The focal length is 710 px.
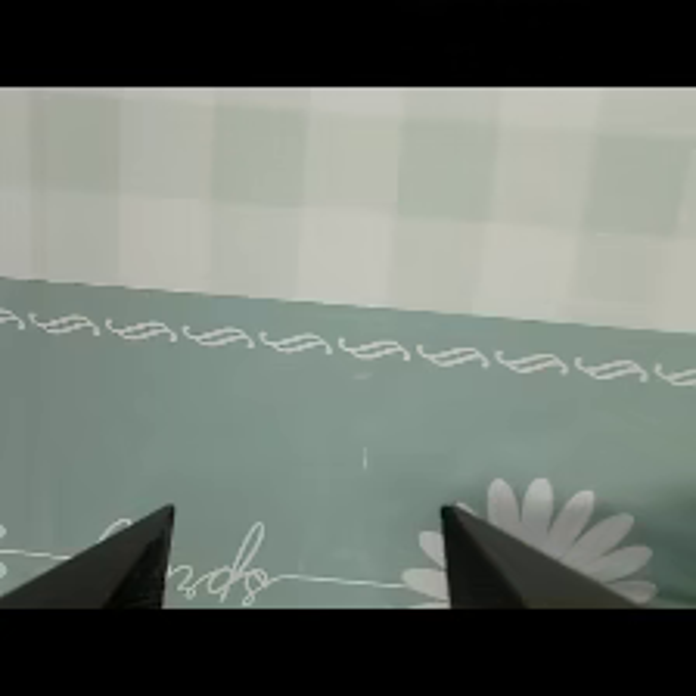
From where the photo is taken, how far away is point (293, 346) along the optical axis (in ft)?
1.09

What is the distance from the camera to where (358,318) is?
32.7 cm

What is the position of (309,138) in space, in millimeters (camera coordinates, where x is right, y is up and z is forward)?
(3, 107, 306)

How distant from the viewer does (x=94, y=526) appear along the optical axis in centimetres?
36.1

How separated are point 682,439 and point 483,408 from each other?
94 mm

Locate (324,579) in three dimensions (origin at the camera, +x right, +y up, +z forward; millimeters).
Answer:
(11, -99, 364)

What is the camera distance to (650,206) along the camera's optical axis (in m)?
0.31

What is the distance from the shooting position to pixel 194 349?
13.15 inches

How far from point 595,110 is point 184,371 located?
0.21 metres

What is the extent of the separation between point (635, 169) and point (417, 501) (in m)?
0.18

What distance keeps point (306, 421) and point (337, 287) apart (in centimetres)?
6.6

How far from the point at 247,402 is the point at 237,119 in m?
0.13

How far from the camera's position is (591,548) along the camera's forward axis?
0.35 metres

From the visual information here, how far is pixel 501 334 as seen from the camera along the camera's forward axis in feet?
1.07

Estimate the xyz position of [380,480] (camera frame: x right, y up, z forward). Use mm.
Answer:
(38, -46, 348)

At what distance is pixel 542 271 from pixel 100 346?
20.5 centimetres

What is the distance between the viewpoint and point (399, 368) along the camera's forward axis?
0.33 m

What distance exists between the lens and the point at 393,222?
31.4cm
